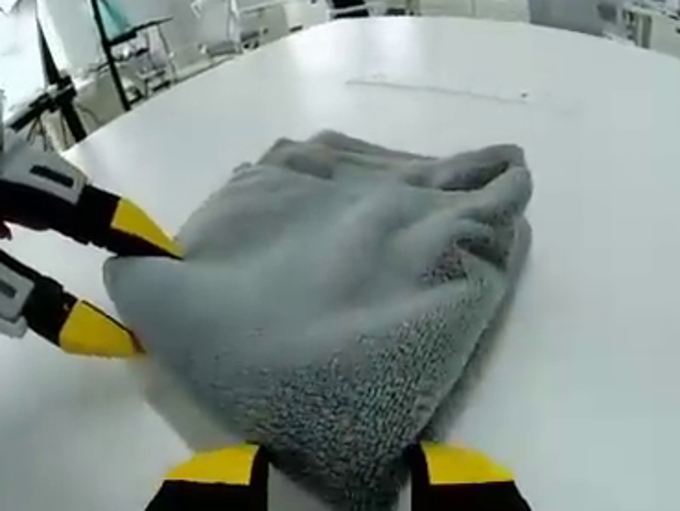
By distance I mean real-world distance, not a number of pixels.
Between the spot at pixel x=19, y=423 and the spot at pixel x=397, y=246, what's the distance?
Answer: Around 25.3 centimeters.
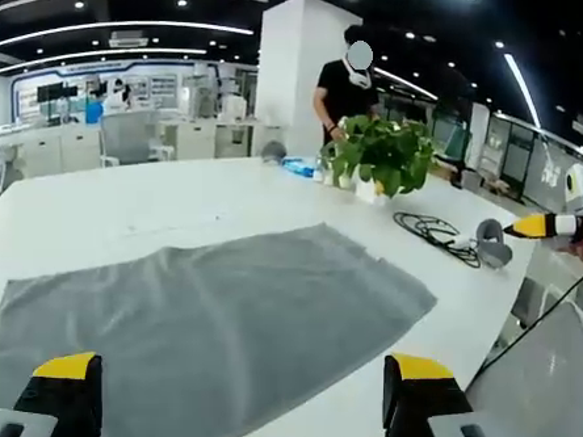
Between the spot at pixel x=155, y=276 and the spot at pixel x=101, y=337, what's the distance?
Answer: Around 14.9 centimeters.
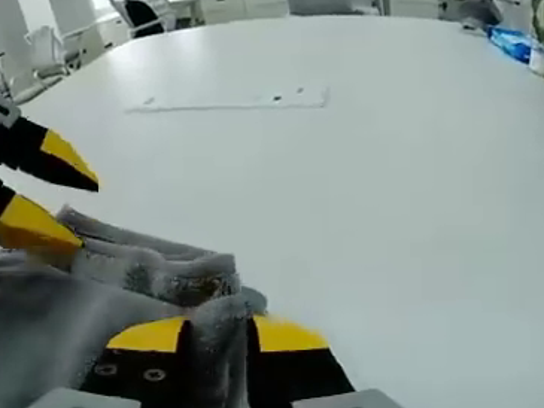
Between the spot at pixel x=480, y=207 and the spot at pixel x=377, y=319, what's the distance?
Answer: Around 13.1 centimeters.
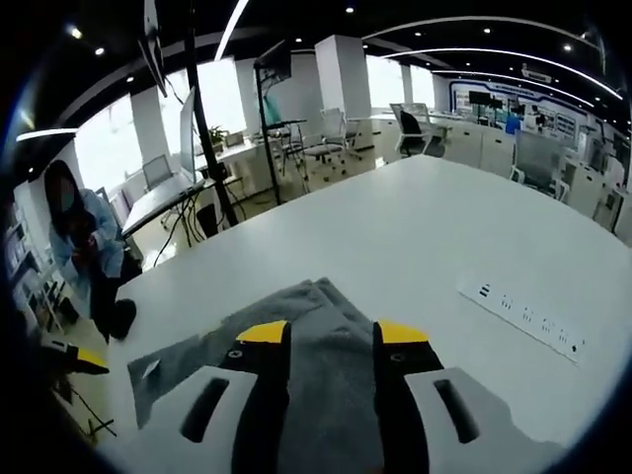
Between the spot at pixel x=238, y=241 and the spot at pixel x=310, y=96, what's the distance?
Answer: Around 465.7 centimeters.
